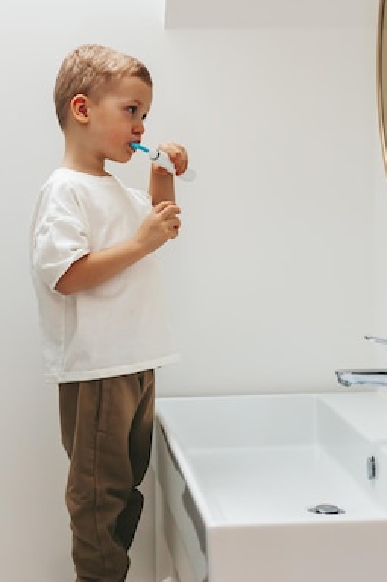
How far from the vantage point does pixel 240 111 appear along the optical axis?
2475 millimetres

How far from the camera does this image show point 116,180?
86.7 inches

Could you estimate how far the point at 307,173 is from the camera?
2496 millimetres

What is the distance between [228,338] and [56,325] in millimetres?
478

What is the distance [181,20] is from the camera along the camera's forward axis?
2.44 m

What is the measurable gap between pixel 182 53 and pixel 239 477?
2.87ft

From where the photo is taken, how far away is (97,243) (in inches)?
83.7

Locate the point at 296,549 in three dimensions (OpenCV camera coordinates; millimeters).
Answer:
(132, 328, 1547)

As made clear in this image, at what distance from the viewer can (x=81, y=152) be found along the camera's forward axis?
2.17m

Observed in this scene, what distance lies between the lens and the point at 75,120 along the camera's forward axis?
2.15 meters

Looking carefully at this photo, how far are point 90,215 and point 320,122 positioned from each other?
0.61m

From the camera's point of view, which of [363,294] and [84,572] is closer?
[84,572]

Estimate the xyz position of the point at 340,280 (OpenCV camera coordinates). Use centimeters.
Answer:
(31, -2, 252)

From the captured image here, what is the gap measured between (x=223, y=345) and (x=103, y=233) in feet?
1.61

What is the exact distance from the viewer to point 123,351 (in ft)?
6.94

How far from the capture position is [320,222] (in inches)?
98.6

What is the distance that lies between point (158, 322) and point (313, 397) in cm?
44

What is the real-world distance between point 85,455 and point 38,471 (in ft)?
1.44

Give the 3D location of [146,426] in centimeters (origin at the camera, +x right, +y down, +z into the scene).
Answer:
(-9, 25, 221)

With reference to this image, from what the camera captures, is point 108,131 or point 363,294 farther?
point 363,294

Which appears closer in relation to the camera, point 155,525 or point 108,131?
point 108,131
